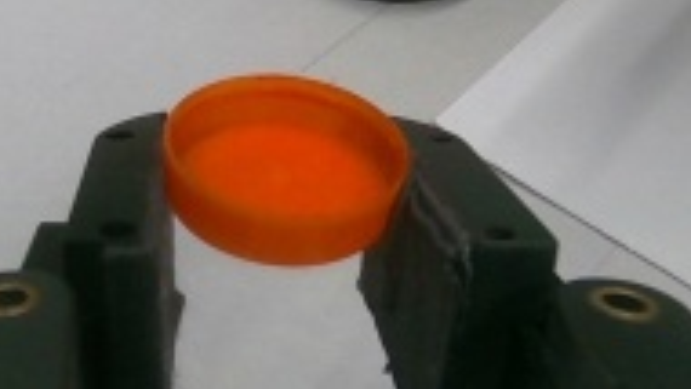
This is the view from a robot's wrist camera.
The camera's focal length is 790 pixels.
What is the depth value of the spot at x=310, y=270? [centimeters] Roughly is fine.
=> 18 centimeters
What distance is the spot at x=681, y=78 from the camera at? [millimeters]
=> 242 millimeters
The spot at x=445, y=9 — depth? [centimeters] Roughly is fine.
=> 25 centimeters
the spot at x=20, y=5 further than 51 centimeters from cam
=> no
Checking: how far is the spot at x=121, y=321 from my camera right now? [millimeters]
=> 81 millimeters
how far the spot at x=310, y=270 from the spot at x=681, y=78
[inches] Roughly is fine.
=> 5 inches
